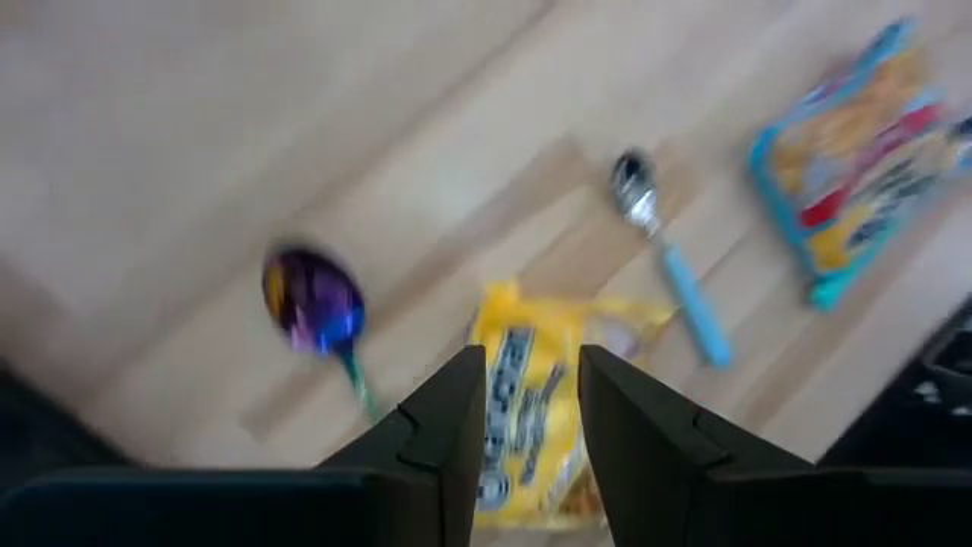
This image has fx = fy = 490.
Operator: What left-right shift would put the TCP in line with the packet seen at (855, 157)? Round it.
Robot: 21cm to the right
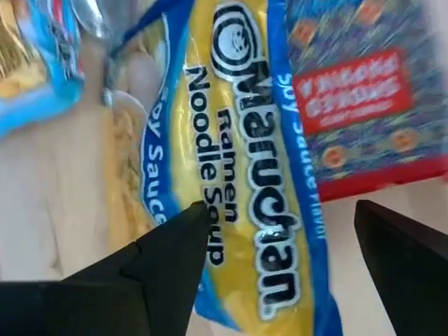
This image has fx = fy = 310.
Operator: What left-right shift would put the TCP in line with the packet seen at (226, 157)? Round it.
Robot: 2cm to the left
